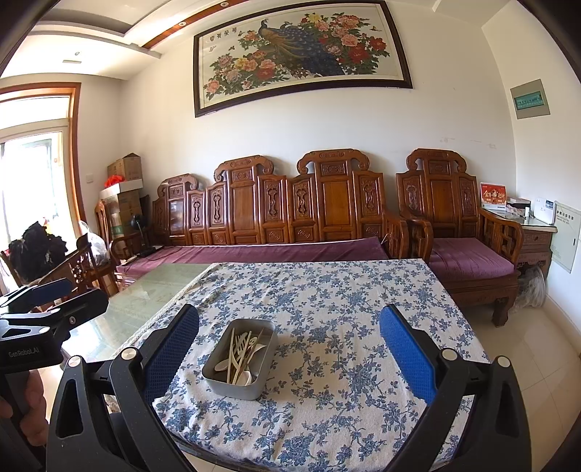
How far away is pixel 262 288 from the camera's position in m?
0.808

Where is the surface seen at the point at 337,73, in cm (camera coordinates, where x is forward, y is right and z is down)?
(129.8, 36.4, -130.0)

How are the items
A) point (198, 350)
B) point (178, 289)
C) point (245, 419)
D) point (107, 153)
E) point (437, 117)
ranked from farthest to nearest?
point (107, 153)
point (437, 117)
point (178, 289)
point (198, 350)
point (245, 419)

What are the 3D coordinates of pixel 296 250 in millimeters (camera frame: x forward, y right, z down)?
(1462, 50, 34)

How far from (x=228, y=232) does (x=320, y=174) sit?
0.857 m

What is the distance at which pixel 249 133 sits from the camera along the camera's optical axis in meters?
1.624

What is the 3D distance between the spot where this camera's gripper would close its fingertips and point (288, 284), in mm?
700

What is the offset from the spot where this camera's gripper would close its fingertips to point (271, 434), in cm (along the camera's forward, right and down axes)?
(15.6, -3.1, 29.3)

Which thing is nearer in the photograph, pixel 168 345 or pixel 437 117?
pixel 168 345

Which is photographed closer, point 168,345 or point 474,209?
point 168,345

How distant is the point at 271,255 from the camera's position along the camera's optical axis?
4.682ft

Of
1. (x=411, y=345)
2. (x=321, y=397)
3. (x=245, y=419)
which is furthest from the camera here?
(x=321, y=397)

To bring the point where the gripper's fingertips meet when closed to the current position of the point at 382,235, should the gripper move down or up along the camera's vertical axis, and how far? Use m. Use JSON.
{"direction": "up", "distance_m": 0.105}

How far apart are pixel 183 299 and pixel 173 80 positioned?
2.176m

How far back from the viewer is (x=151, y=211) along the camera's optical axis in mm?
2008

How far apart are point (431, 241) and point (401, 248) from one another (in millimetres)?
155

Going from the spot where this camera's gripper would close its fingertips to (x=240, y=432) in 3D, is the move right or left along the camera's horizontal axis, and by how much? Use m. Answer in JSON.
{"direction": "left", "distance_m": 0.087}

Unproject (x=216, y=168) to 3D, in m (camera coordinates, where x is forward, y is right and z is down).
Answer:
(1.775, -0.620, -0.658)

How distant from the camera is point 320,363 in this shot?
1.470 feet

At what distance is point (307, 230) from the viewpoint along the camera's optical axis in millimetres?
1618

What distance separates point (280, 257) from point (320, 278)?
589mm

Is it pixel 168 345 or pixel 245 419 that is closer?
pixel 168 345

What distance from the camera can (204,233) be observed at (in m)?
1.842

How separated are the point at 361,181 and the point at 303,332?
4.096 ft

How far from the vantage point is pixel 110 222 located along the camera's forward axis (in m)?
1.654

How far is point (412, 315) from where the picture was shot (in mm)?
543

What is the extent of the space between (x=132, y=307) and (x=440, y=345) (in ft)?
3.425
